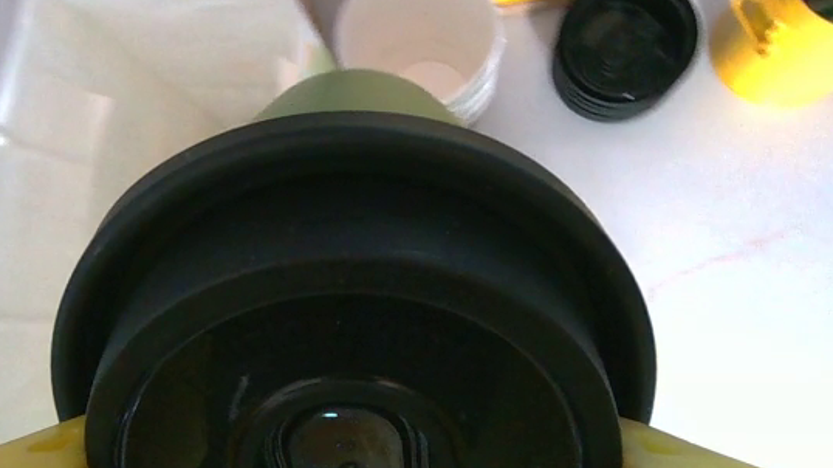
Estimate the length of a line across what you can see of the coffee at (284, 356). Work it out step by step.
Actual span ≈ 8.9 cm
Opposite edges: (51, 356), (654, 356)
Apparent span = 654 − 51 = 603 px
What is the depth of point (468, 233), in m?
0.07
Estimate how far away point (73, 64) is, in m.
0.28
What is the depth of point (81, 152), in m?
0.29
